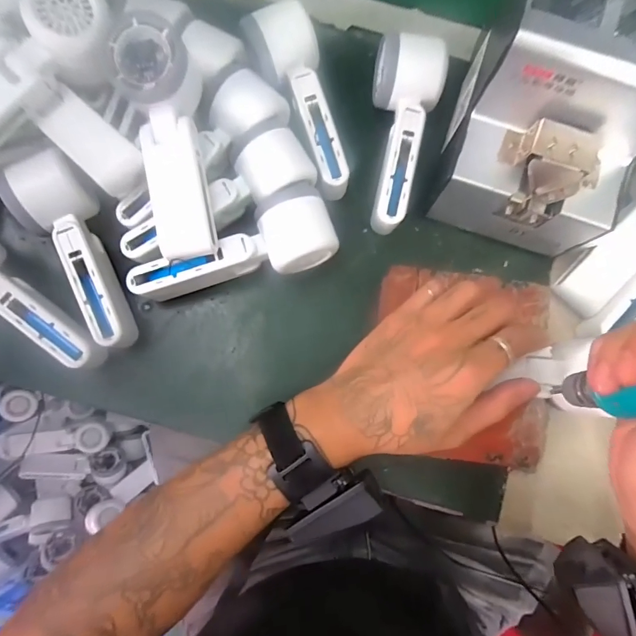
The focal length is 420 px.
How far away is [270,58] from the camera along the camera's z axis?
13.87 inches

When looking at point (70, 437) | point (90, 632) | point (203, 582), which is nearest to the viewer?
point (90, 632)

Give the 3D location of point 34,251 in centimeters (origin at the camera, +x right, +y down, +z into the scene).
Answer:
(-24.7, -5.8, 36.7)

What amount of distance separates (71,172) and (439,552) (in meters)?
0.52

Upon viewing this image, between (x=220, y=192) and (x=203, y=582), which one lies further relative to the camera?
(x=220, y=192)

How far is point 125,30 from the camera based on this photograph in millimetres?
294

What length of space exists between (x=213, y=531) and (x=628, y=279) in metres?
0.37

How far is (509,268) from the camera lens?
37.6 cm

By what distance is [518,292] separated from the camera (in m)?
0.33

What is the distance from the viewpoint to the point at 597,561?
23.5 centimetres

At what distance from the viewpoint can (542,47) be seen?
0.819ft

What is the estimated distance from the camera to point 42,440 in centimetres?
69.5

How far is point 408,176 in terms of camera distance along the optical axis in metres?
0.34

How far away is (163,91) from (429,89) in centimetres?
21.2

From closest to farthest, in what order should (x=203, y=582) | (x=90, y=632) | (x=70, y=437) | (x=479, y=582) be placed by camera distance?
(x=90, y=632), (x=203, y=582), (x=479, y=582), (x=70, y=437)

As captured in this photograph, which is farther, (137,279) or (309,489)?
(137,279)

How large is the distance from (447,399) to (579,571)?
120 mm

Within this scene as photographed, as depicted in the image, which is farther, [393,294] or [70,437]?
[70,437]

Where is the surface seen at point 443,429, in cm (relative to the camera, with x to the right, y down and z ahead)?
(8.2, 7.3, 27.1)

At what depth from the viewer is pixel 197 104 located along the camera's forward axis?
0.34 m

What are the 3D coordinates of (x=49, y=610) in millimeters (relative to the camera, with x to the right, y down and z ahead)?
(-162, 176, 249)

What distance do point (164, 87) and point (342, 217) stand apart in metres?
0.17

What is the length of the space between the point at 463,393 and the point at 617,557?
0.13 meters
